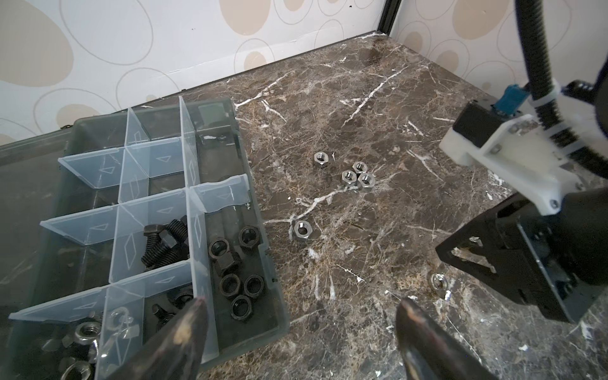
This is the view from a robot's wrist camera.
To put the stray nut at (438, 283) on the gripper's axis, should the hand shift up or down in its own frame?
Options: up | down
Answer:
down
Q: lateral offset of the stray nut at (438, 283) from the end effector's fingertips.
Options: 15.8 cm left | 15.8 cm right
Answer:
15.8 cm right
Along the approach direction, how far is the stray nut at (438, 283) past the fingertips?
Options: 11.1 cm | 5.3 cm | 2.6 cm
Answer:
11.1 cm
